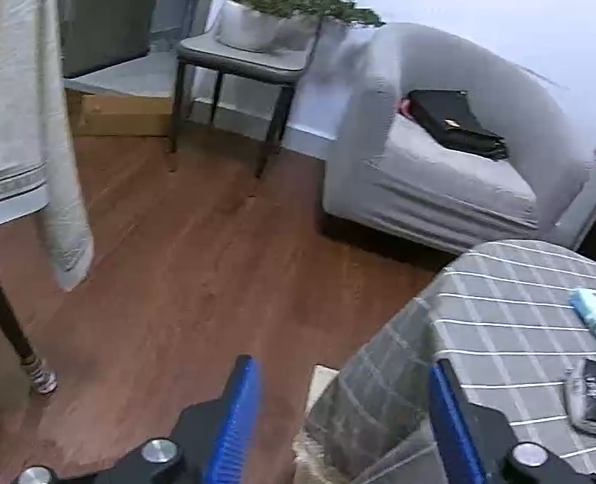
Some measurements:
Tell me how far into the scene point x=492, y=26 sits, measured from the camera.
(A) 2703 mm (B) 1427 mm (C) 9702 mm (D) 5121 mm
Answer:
B
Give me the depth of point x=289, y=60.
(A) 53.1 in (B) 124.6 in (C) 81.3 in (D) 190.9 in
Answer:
A
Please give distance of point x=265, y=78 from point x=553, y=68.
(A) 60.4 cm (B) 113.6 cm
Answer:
B
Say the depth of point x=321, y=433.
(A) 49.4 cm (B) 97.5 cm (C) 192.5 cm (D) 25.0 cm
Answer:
A
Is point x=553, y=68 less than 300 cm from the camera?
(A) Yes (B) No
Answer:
A
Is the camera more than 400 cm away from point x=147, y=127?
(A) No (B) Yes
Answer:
A
